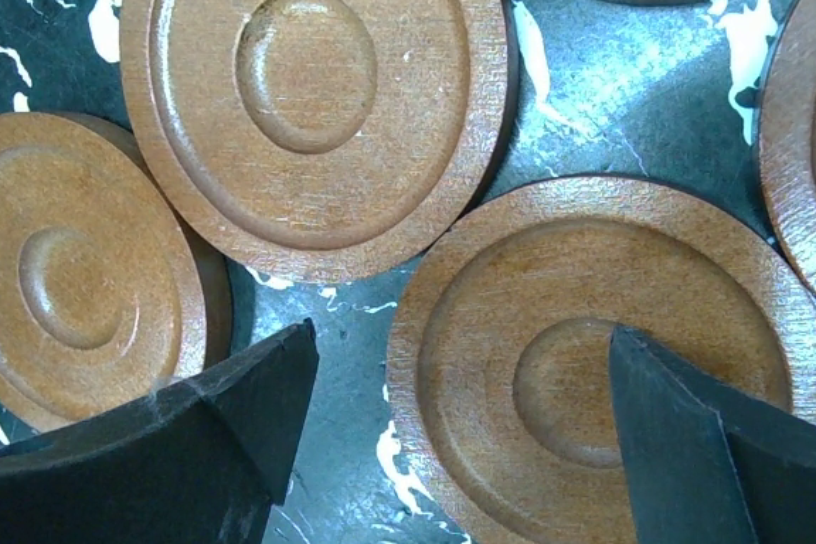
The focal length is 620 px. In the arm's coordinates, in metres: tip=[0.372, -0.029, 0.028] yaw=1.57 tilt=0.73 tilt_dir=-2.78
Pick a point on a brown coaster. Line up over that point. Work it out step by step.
Brown coaster: at (587, 254)
Going straight down, the gripper lands at: (470, 327)
Error right in the image ≈ 0.030 m
Error up in the image ≈ 0.021 m
Image right, in the arm's axes = (cos(yaw), sin(yaw)) = (cos(1.57), sin(1.57)) = (0.001, 1.000)
Image up, in the arm's axes = (-sin(yaw), cos(yaw)) = (-1.000, 0.001)
Move = error right * image right + error up * image up = 0.030 * (0.001, 1.000) + 0.021 * (-1.000, 0.001) = (-0.021, 0.030) m
New position = tip + move = (0.372, -0.029) + (-0.021, 0.030) = (0.351, 0.001) m
Length of the move = sqrt((-0.021)^2 + 0.030^2) = 0.037 m
Lined up already (within 0.02 m)? 0.037 >= 0.02, so no
